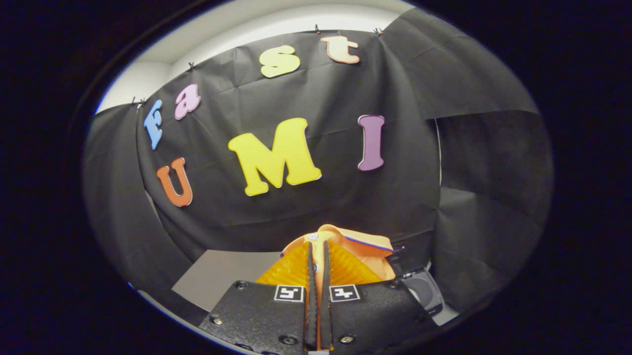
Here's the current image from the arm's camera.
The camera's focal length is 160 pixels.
### i need the depth for the black cloth wall at (305, 207)
A rough figure will do. Tell me briefly.
Looks like 74 cm.

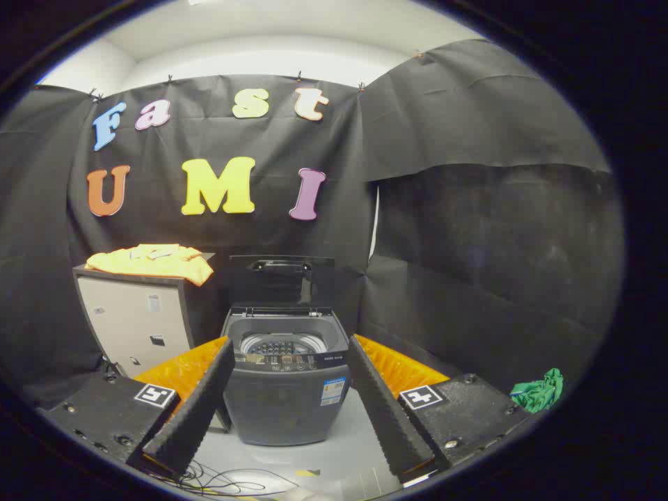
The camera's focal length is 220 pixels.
### i need the depth for the drum at (277, 344)
A rough figure will do. Tell me briefly.
Looks like 61 cm.

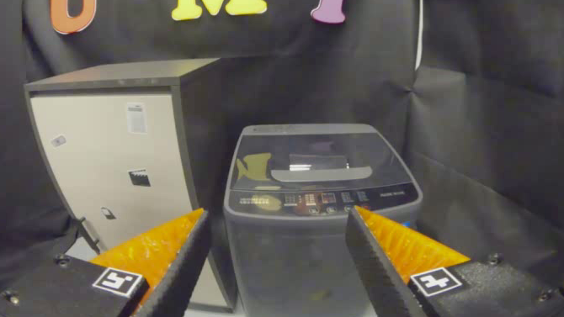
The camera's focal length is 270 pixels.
### i need the depth for the grey top-loading washing machine at (317, 223)
A rough figure will do. Tell me briefly.
Looks like 46 cm.

